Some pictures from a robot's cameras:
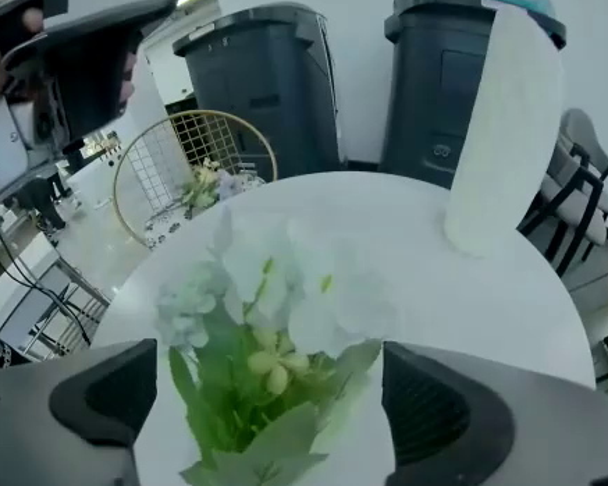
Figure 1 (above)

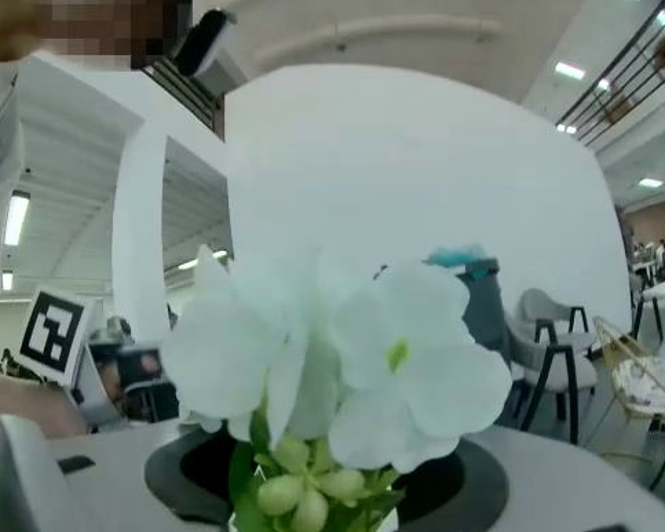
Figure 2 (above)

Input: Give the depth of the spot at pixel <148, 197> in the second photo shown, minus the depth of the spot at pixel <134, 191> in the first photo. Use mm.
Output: -1158 millimeters
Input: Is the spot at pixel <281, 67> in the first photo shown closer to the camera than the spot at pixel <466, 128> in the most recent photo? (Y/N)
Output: Y
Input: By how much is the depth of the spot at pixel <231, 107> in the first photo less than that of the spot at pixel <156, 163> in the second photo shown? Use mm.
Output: 356 millimeters
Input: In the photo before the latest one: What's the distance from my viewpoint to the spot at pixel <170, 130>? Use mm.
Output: 878 millimeters
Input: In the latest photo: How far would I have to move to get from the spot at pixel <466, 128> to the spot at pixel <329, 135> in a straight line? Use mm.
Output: 1167 millimeters
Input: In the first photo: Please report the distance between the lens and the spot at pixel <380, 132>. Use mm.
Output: 1327 millimeters
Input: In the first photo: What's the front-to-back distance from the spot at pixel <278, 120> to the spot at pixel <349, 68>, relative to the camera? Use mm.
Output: 362 millimeters
